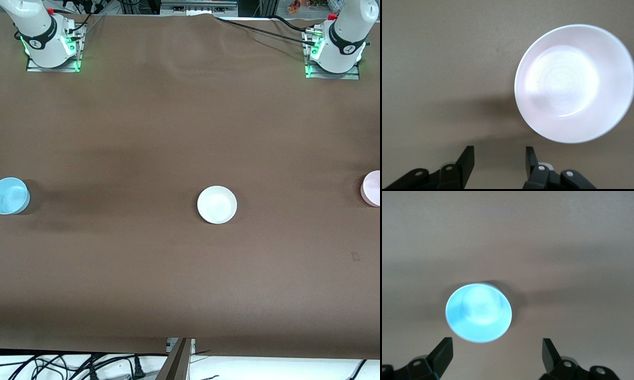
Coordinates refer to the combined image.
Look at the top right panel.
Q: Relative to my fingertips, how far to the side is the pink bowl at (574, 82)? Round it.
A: Right 9 centimetres.
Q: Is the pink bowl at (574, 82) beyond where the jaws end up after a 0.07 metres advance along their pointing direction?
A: No.
